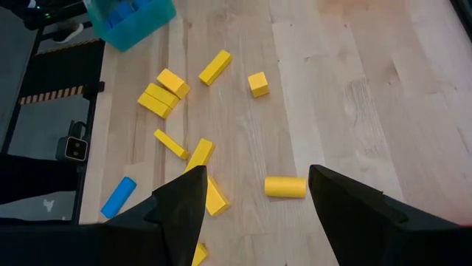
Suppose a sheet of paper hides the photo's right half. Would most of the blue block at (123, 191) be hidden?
No

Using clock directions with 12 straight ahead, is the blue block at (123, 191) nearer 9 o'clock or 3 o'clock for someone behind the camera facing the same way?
9 o'clock

